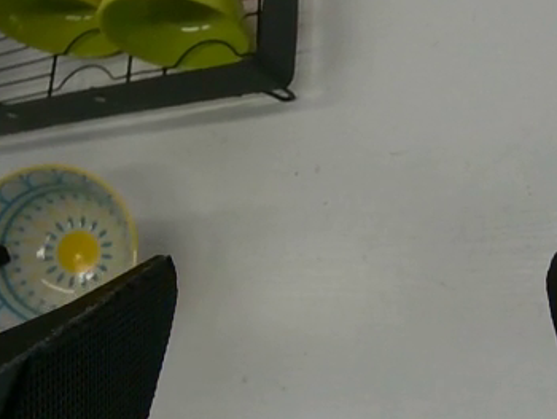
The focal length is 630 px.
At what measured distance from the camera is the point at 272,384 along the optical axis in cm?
44.9

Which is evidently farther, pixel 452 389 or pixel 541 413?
pixel 452 389

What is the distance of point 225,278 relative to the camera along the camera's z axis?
1.597 ft

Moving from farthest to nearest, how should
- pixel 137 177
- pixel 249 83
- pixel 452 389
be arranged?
pixel 137 177 > pixel 249 83 > pixel 452 389

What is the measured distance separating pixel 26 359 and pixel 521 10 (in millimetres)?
420

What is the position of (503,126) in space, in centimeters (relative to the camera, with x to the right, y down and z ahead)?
(15.3, -5.6, 40.9)

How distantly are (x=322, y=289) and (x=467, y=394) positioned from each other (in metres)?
0.122

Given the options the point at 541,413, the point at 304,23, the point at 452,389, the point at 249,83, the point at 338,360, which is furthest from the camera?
the point at 304,23

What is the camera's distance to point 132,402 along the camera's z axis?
12.8 cm

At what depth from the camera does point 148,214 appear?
535 mm

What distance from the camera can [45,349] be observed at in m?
0.097

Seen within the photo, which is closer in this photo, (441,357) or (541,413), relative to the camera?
(541,413)

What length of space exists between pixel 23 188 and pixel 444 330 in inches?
12.17

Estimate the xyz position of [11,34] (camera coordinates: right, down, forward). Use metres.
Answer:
(-0.228, -0.152, 0.568)

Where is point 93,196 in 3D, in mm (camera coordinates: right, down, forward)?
(-132, -10, 474)

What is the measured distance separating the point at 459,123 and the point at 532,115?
0.165 feet

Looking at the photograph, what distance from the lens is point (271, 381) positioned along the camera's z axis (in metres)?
0.450

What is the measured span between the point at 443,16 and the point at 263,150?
0.562 ft

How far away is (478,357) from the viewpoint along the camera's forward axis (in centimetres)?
38.6

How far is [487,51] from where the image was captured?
1.397 feet

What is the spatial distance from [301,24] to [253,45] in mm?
48

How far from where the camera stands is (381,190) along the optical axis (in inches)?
17.38

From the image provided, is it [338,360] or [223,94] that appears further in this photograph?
[223,94]
